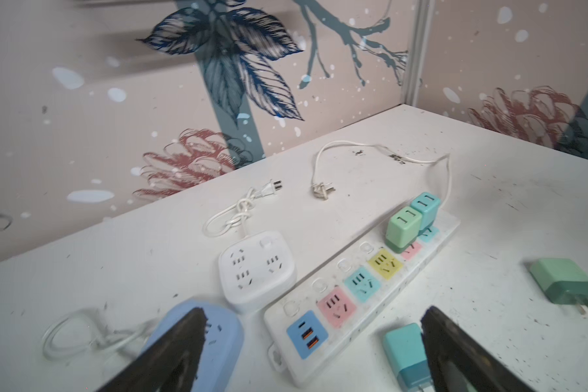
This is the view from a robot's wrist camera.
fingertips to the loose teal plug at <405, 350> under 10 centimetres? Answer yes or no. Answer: No
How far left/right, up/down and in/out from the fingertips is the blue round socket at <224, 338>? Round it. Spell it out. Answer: Left: nine centimetres, then down: fifteen centimetres, then forward: nine centimetres
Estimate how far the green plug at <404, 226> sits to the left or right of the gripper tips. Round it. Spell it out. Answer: Right: twelve centimetres
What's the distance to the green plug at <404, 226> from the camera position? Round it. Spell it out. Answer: Twenty-seven centimetres
